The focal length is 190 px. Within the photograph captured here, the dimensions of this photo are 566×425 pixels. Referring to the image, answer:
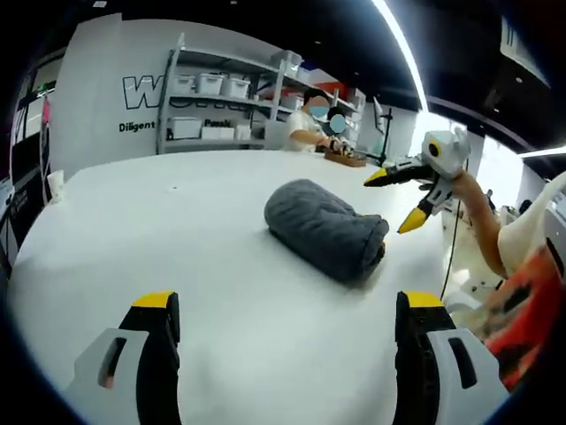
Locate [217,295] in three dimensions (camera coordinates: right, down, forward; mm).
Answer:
(-76, 92, 184)

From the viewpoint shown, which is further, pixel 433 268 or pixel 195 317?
pixel 433 268

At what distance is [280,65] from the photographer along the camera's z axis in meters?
2.10

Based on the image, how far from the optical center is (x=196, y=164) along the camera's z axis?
2.277ft

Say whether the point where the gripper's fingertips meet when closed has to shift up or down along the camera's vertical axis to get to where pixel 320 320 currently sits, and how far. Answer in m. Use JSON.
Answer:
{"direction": "down", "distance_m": 0.065}

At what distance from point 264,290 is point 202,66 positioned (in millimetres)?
2967

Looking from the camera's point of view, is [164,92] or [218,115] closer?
[164,92]

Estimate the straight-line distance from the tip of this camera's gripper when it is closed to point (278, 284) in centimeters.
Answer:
10.1

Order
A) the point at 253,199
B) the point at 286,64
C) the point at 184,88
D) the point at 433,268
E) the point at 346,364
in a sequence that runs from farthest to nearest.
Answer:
the point at 286,64
the point at 184,88
the point at 253,199
the point at 433,268
the point at 346,364

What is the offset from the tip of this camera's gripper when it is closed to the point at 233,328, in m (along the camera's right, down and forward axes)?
(-0.049, 0.061, 0.027)

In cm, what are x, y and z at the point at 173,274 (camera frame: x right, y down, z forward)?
(-14.0, 7.7, 19.2)

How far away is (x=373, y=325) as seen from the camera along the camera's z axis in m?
0.17

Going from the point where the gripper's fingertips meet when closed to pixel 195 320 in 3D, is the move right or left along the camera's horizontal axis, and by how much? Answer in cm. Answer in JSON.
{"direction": "left", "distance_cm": 8.8}

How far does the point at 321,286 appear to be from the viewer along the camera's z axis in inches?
8.82

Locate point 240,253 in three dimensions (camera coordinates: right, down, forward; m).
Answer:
(-0.067, 0.058, 0.258)

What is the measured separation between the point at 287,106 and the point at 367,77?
259.1 centimetres

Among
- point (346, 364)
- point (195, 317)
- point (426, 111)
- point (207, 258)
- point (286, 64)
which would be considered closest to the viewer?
point (346, 364)

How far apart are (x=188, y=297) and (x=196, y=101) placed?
9.240 ft

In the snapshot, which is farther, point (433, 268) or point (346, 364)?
point (433, 268)

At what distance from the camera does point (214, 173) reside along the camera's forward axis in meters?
0.59

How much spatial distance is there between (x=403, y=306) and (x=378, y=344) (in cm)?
10.2

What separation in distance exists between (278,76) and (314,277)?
2.82m

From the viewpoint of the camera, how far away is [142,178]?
47.0 centimetres

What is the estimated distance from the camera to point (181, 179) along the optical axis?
50.3 cm

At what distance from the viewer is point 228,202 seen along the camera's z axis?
40.7 centimetres

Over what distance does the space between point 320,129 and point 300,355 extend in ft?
5.92

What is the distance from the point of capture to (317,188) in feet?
1.05
